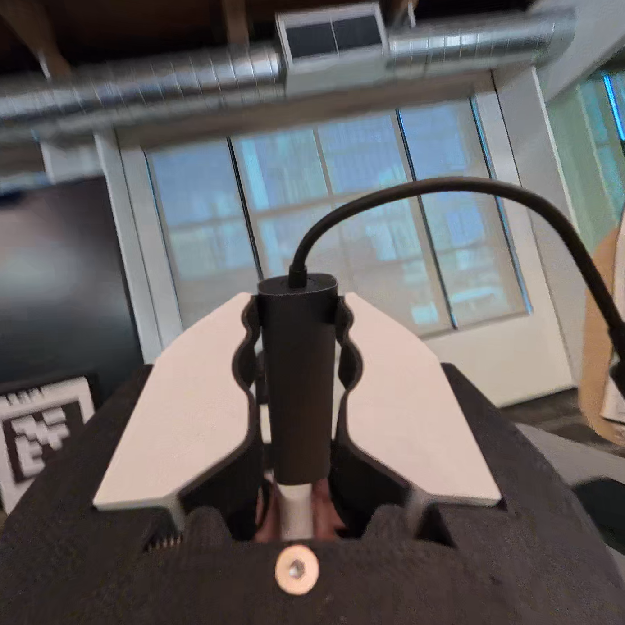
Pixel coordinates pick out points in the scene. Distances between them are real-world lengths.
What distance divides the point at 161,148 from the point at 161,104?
0.728 m

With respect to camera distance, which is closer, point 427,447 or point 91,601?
point 91,601

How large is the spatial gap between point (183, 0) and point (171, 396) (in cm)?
332.2

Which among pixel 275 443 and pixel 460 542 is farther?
pixel 275 443

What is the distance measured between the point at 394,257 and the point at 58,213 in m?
2.506

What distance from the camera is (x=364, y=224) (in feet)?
10.603

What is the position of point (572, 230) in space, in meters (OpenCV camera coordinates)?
(0.086, -0.027, 0.124)

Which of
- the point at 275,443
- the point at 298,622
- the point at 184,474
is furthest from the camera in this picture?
the point at 275,443

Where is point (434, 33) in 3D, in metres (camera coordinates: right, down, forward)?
(0.819, -1.897, 2.516)

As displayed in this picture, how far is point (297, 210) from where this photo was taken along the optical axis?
10.375 feet

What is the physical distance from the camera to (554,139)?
2.949m

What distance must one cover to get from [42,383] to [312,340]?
3.070 feet

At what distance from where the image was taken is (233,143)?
311.6 cm

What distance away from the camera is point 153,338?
268.6cm

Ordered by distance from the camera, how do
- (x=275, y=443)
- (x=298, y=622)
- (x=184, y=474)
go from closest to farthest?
(x=298, y=622), (x=184, y=474), (x=275, y=443)

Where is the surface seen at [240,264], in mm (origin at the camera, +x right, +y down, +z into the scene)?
(-624, -412, 3064)

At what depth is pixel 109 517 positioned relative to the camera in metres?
0.059

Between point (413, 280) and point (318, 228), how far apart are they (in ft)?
10.646

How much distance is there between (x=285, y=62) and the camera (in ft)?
7.483

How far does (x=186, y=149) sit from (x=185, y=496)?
3.472 metres

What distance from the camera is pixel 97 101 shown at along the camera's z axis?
2224 millimetres

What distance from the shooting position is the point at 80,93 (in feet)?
7.175
